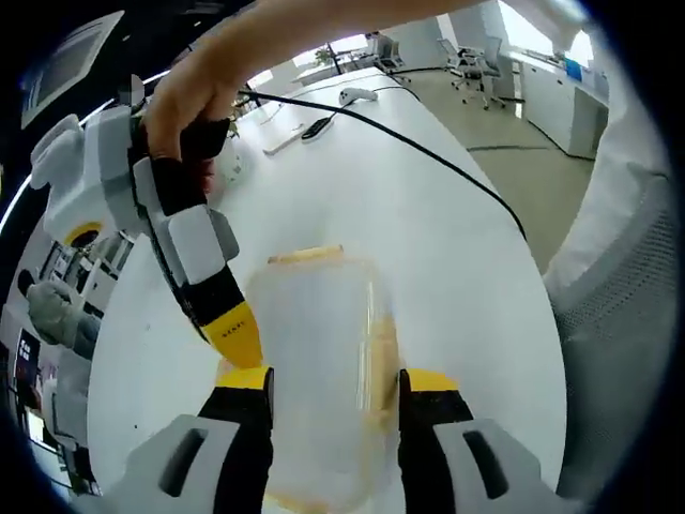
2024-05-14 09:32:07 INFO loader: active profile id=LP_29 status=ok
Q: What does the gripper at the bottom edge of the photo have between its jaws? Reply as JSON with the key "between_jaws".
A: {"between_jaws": "clear plastic container"}
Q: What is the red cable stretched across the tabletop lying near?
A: The cable stretched across the tabletop is black, not red, and it passes near a white handheld device.
Q: i need the depth for the spot at pixel (276, 442)
A: 157 millimetres
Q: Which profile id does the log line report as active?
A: The active profile id is LP_29.
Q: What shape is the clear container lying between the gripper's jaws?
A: It is a rectangle with rounded corners.
